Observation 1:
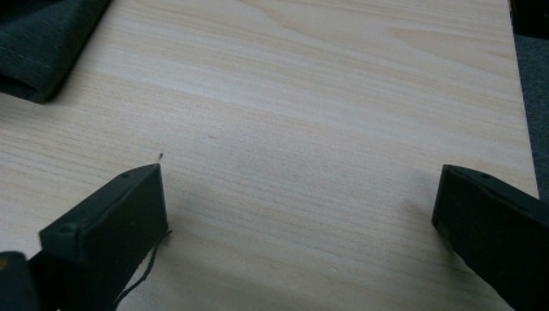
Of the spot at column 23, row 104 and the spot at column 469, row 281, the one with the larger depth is the spot at column 23, row 104.
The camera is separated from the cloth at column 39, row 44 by 0.124 metres.
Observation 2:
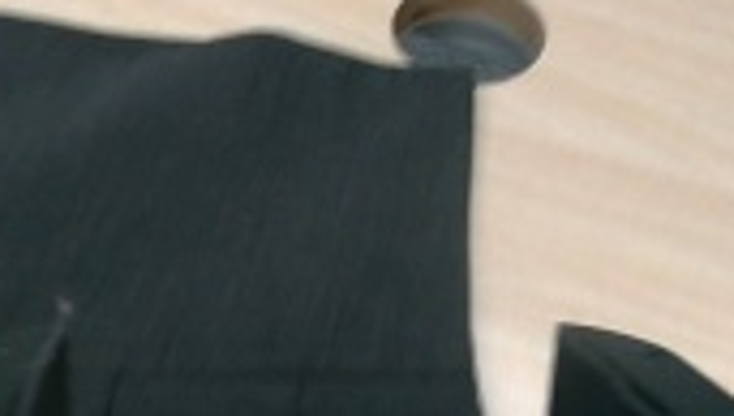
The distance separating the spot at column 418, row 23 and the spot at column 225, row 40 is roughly 0.067 metres.
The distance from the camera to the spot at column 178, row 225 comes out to 0.269 metres.
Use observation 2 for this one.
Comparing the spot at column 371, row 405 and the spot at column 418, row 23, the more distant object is the spot at column 418, row 23.
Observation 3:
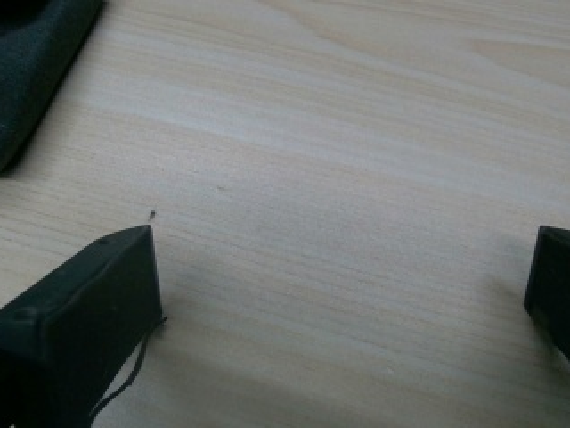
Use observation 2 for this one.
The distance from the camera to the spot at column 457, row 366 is 0.251 metres.
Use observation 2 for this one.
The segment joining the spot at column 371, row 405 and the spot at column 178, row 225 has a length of 0.078 metres.
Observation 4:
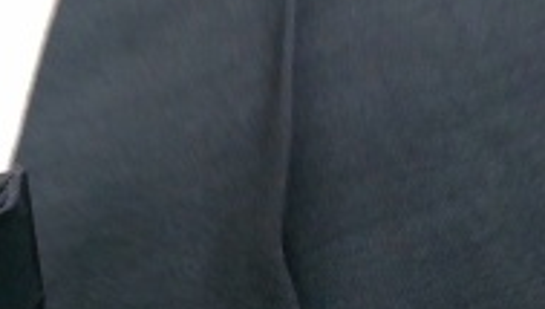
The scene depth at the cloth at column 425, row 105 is 0.159 metres.
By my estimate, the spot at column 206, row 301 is 0.147 metres from the camera.
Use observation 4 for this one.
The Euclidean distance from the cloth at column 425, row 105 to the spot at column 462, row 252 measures 0.039 metres.
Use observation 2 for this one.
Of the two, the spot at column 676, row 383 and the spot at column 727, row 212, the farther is the spot at column 727, row 212.
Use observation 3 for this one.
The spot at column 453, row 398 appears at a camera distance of 0.089 metres.
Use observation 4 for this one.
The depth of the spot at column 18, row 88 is 0.161 metres.
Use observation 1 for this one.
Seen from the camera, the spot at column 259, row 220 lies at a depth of 0.101 metres.
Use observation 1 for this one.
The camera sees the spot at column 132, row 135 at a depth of 0.117 metres.
